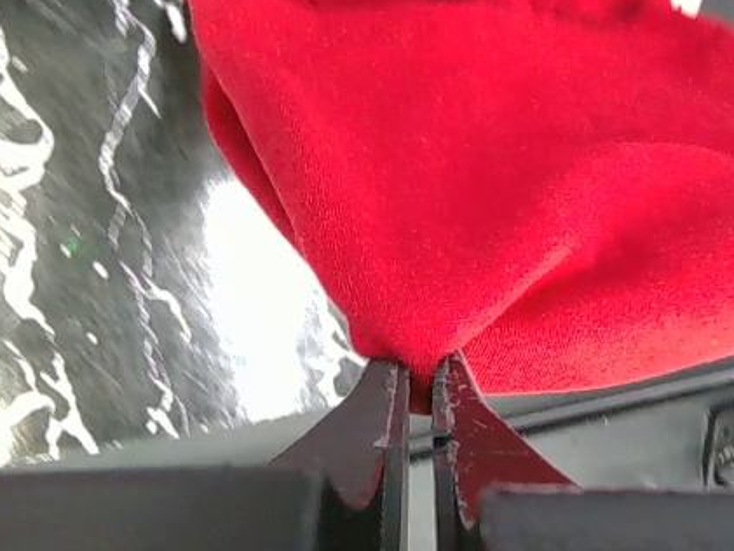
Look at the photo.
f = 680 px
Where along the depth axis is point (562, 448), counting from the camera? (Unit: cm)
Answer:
8.7
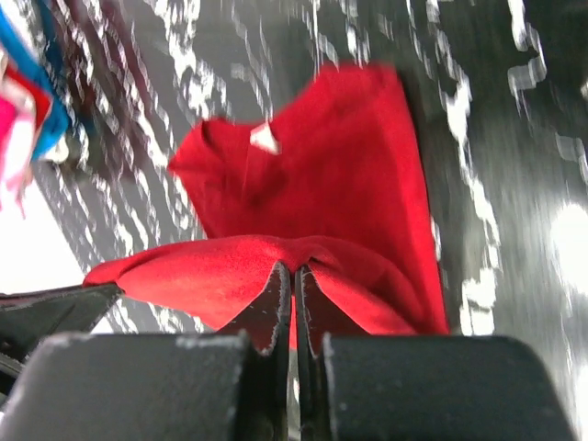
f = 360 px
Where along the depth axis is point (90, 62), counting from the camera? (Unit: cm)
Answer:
40.7
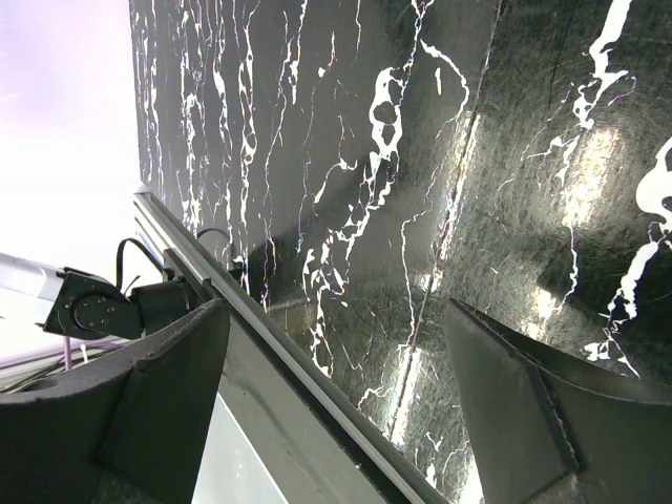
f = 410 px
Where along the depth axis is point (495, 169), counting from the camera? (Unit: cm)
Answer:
16.4
